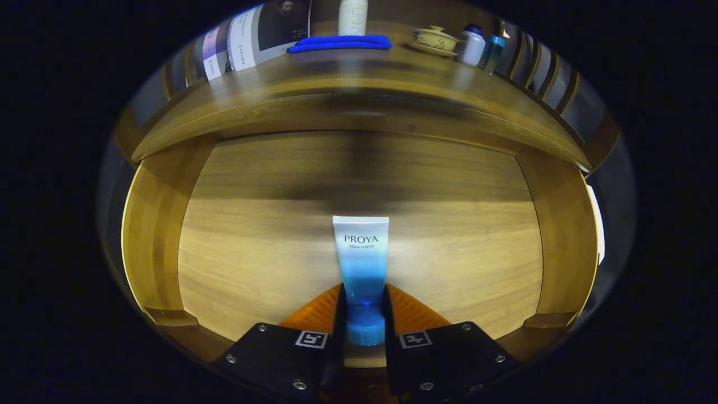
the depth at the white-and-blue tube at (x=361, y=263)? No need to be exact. Roughly 5 inches from the viewpoint.
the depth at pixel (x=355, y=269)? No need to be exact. Roughly 5 inches from the viewpoint.
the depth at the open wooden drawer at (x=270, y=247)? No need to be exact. Roughly 6 inches from the viewpoint.
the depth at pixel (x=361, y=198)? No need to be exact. Roughly 7 inches from the viewpoint.
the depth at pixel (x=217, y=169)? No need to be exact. Roughly 7 inches from the viewpoint.
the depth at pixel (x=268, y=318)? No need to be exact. Roughly 5 inches from the viewpoint.
